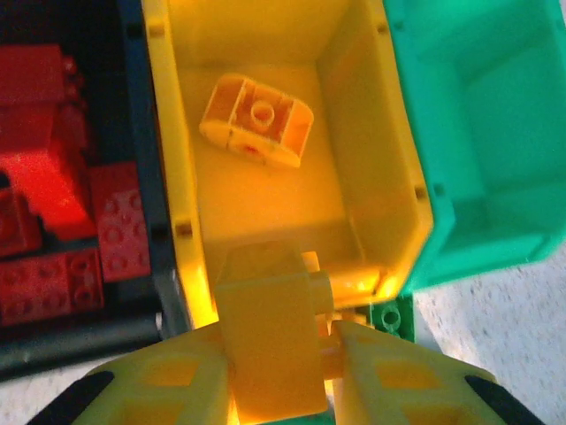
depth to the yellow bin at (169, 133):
5.7 in
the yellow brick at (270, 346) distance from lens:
2.8 in
